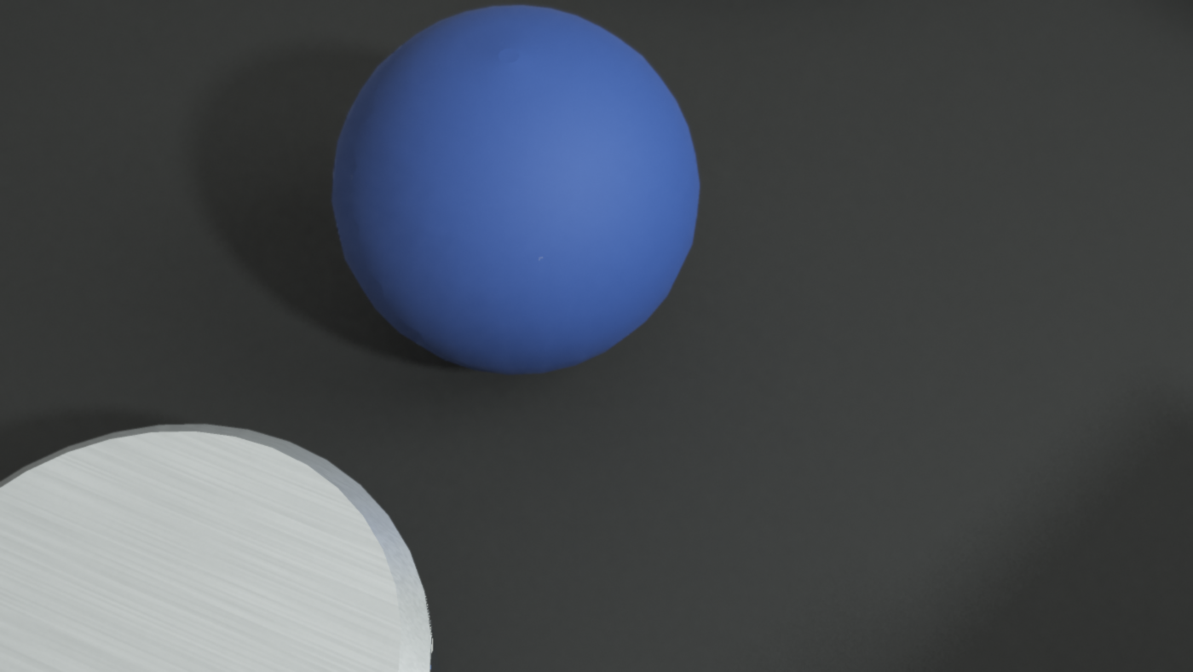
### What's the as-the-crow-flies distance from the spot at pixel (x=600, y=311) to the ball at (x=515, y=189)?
~2.7cm

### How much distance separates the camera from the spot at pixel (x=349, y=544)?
~22.5cm

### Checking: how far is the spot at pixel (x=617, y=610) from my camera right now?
~25.7cm

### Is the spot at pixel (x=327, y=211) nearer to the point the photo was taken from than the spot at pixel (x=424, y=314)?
no

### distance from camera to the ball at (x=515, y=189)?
~23.7cm

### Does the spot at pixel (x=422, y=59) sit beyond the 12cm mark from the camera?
yes

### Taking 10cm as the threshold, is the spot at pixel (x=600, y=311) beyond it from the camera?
yes

